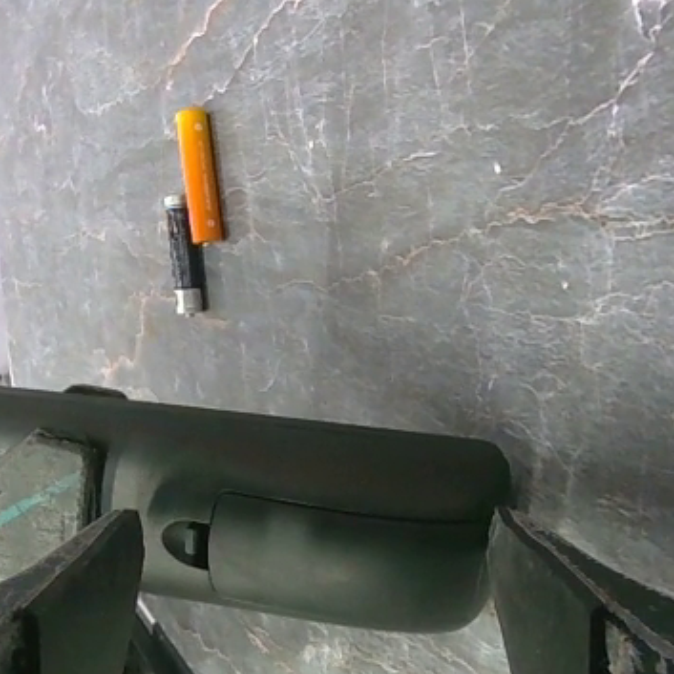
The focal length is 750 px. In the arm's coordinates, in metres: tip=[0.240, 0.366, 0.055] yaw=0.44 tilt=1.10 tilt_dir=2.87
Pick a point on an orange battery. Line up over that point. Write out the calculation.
Orange battery: pixel (193, 125)
Going straight down, the gripper lands at: (328, 523)
Gap right in the picture ≈ -0.122 m
Gap up in the picture ≈ 0.092 m
Picture right, in the arm's axes = (cos(yaw), sin(yaw)) = (cos(0.44), sin(0.44)) = (0.905, 0.426)
Picture up, in the arm's axes = (-sin(yaw), cos(yaw)) = (-0.426, 0.905)
Move = gap right · picture right + gap up · picture up = -0.122 · (0.905, 0.426) + 0.092 · (-0.426, 0.905) = (-0.150, 0.031) m
Goal = tip + move = (0.240, 0.366) + (-0.150, 0.031) = (0.090, 0.397) m
Length of the move = √((-0.150)² + 0.031²) = 0.153 m
Already lined up (within 0.02 m)? 0.153 ≥ 0.02, so no
